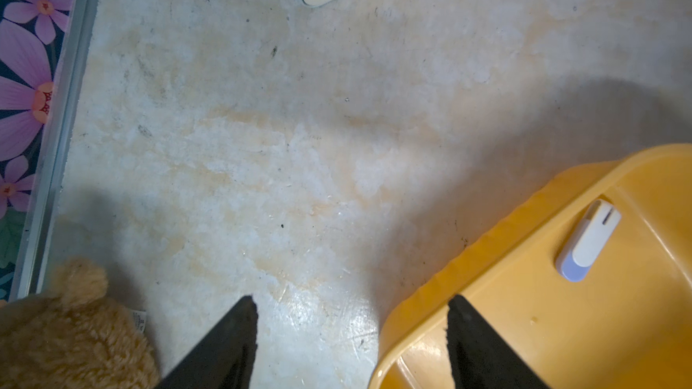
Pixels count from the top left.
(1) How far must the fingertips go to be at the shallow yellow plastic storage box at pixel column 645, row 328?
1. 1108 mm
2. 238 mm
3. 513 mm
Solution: 2
